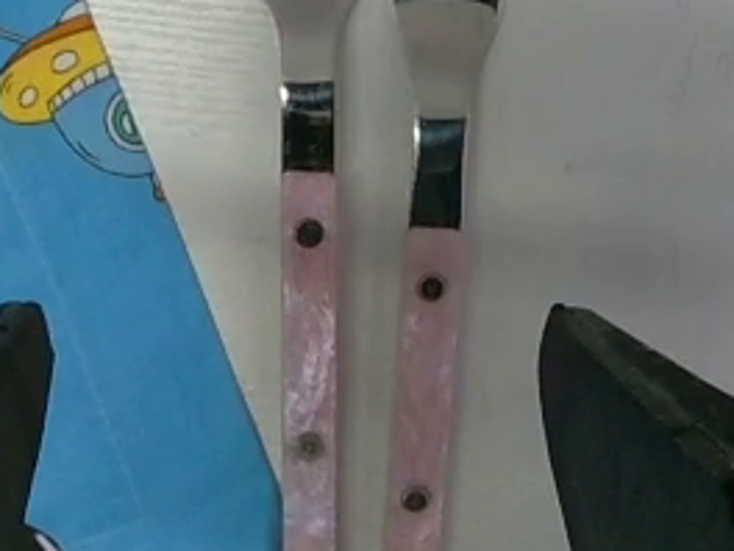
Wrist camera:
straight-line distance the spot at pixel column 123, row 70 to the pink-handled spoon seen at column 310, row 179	5 cm.
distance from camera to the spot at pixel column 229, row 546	25 cm.
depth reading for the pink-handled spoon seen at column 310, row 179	23 cm.
